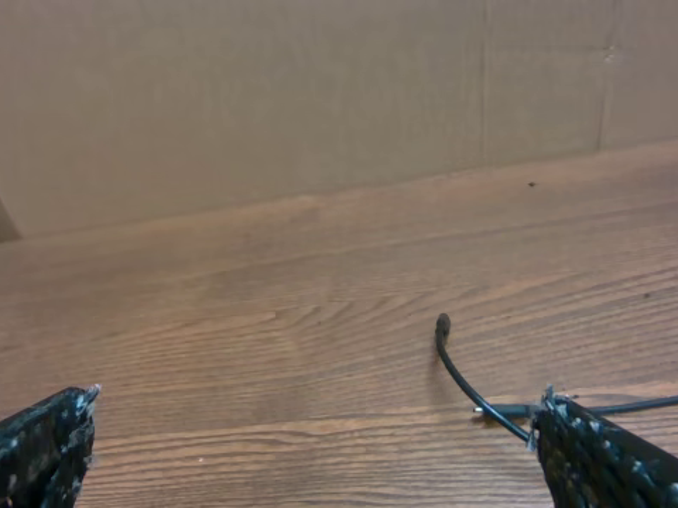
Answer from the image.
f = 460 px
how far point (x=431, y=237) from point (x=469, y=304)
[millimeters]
114 millimeters
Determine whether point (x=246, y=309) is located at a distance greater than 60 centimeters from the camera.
no
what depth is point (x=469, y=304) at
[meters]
0.374 meters
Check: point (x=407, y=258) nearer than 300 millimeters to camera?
no
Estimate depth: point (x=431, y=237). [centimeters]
47.3 centimeters
